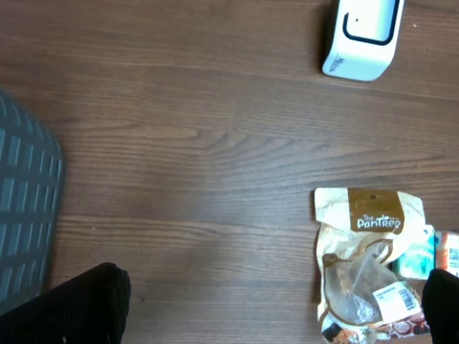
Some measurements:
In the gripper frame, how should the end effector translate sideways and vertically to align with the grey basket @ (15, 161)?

21.3 centimeters left / 3.2 centimeters down

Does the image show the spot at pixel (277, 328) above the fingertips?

No

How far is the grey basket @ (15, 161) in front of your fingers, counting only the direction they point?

Around 16.2 centimeters

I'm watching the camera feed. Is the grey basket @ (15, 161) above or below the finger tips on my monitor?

Above

